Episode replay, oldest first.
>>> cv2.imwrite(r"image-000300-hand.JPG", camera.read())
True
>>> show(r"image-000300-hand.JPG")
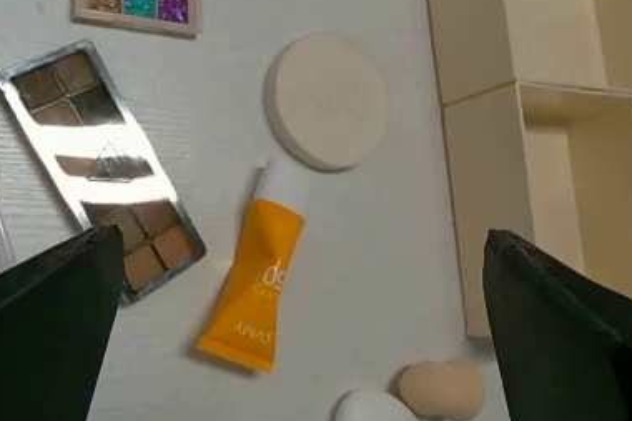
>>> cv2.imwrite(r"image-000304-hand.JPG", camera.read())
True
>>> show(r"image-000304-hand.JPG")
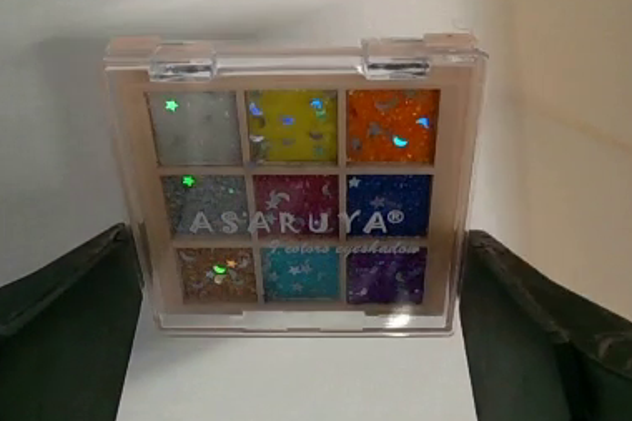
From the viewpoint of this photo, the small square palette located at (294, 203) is 133 millimetres away.
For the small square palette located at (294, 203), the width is 69 millimetres.
